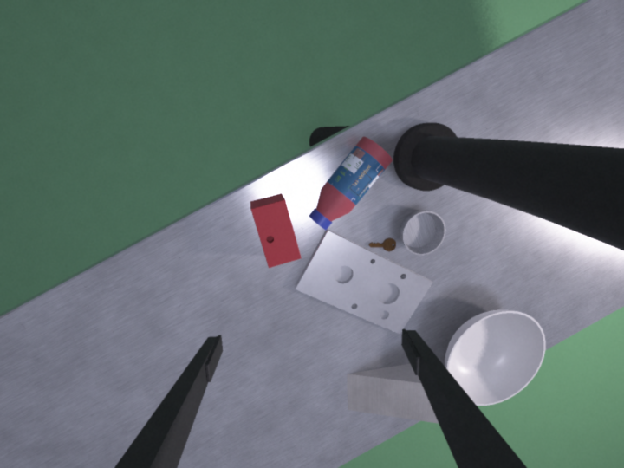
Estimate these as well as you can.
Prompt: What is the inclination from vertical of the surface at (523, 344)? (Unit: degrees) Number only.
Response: 40

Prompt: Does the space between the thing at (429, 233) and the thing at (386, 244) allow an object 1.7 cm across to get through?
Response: nope

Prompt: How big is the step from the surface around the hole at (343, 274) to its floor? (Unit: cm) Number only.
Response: 0.8

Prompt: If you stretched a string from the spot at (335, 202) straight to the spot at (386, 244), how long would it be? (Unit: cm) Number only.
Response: 12.4

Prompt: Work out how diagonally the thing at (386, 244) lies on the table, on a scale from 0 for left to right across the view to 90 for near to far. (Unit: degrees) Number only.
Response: 5

